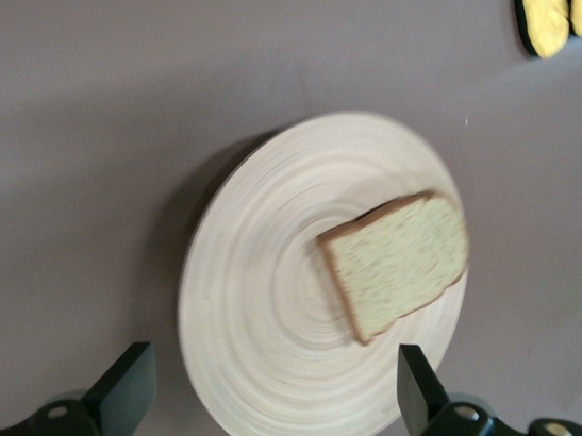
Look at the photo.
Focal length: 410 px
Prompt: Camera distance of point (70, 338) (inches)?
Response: 11.4 in

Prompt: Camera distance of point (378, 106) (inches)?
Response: 16.1 in

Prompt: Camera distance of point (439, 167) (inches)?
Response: 15.9 in

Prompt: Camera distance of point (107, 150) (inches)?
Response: 11.3 in

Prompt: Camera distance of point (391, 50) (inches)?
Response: 16.0 in

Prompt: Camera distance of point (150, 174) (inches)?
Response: 12.0 in

